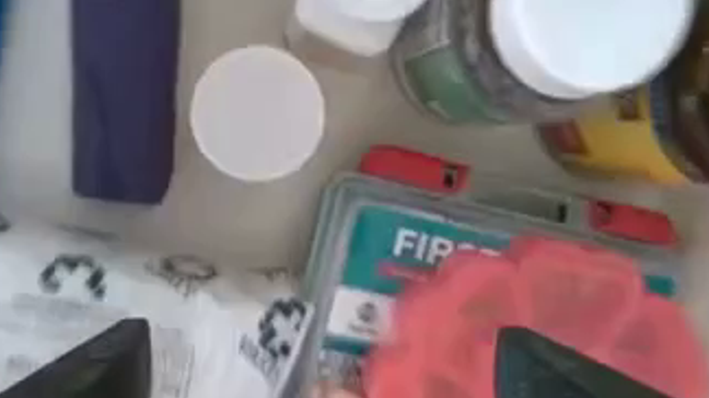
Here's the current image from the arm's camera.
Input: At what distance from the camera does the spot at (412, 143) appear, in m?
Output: 0.310 m
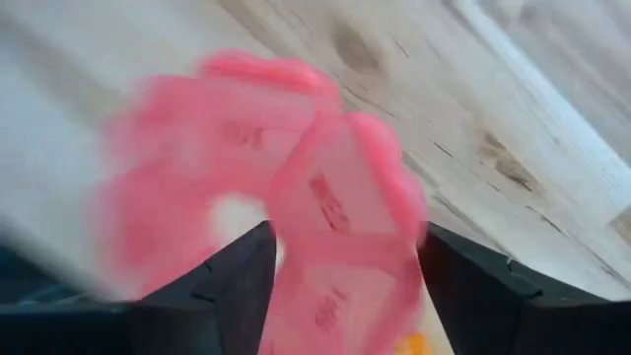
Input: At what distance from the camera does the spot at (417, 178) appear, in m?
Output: 0.204 m
